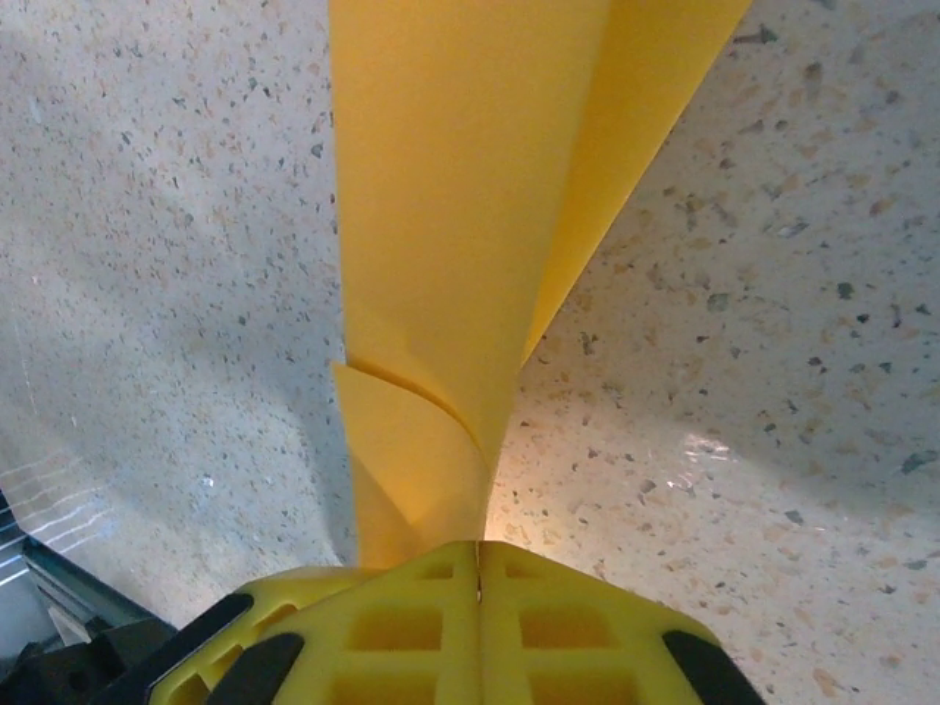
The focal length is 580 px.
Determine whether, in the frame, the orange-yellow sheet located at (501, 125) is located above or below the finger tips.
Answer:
The orange-yellow sheet located at (501, 125) appears above the finger tips in the frame.
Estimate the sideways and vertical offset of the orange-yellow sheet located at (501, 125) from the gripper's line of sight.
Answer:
0.4 centimetres to the right and 6.4 centimetres up in the gripper's frame.
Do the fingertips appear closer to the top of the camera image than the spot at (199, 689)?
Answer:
Yes.
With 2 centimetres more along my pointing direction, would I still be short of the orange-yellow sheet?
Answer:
yes
